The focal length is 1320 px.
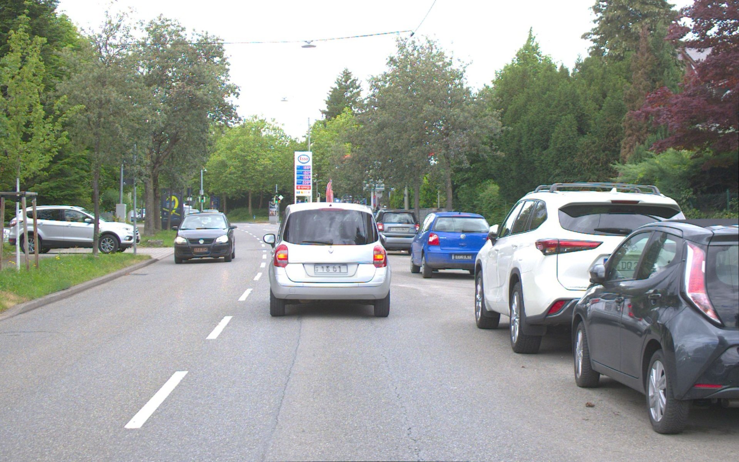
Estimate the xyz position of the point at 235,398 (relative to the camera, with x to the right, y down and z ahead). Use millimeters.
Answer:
(-1070, 1391, 10748)

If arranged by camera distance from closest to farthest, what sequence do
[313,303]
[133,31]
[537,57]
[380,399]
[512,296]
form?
1. [380,399]
2. [512,296]
3. [313,303]
4. [133,31]
5. [537,57]

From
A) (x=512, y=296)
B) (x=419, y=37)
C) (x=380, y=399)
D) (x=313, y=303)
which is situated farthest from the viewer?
(x=419, y=37)

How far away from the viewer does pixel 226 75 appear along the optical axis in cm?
6128

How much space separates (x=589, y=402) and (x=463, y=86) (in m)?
35.4

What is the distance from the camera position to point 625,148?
43.2m

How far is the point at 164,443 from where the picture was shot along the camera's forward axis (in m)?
8.75

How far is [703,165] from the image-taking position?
3047 cm

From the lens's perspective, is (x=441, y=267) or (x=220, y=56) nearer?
(x=441, y=267)

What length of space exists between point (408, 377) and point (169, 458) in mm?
4209

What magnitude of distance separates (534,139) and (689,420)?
126 ft

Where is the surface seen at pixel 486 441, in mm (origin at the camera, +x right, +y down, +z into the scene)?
(802, 1427, 8831)

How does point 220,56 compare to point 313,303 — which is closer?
point 313,303

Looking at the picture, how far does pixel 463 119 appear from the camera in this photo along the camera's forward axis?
44318 mm

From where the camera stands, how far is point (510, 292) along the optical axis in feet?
49.8

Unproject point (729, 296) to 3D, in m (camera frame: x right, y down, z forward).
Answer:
(2.37, 0.46, 8.62)

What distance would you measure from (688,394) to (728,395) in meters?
0.26

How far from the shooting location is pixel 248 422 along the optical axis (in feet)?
31.0

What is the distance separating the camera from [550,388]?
11514 millimetres

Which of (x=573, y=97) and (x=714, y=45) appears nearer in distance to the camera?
(x=714, y=45)

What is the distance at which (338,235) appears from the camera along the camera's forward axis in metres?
17.1

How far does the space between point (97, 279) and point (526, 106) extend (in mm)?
25395

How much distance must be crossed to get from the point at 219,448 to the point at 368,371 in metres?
4.05
